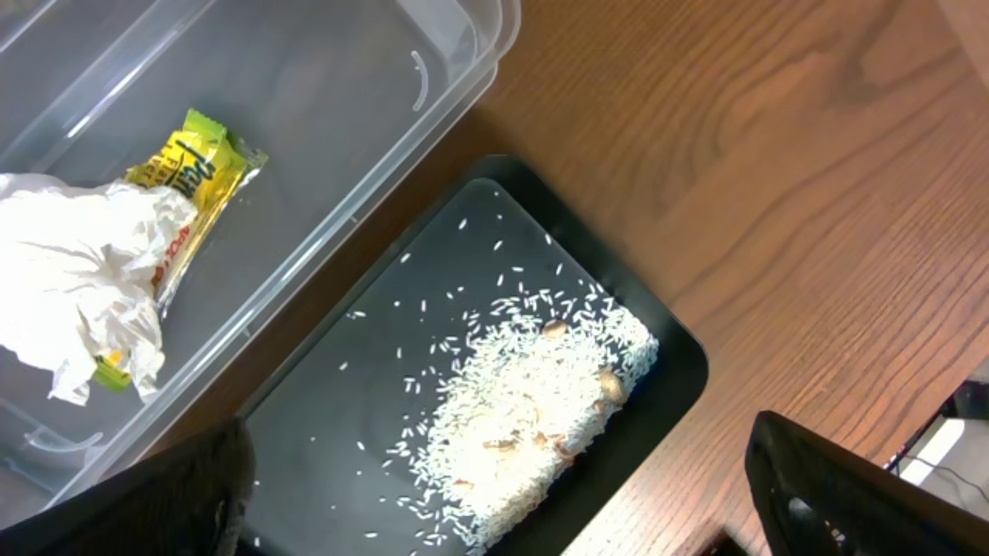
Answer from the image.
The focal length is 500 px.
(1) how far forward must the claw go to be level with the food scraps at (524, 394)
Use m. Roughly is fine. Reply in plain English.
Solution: Approximately 0.18 m.
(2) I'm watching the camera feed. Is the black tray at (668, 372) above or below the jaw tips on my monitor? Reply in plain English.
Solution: The black tray at (668, 372) appears above the jaw tips in the image.
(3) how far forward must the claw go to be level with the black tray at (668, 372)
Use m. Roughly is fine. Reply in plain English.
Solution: Approximately 0.19 m.
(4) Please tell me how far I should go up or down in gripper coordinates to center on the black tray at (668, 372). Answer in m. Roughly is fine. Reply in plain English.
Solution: In the gripper frame, the vertical correction needed to align with the black tray at (668, 372) is 0.11 m down.
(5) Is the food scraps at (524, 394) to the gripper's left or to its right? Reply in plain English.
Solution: Hmm, right.
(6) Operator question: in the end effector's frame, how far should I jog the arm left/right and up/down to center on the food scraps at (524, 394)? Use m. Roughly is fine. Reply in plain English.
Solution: Move the gripper 0.02 m to the right and 0.12 m down.
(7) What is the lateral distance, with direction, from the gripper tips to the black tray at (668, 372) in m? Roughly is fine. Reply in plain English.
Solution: My estimate is 0.11 m to the right.
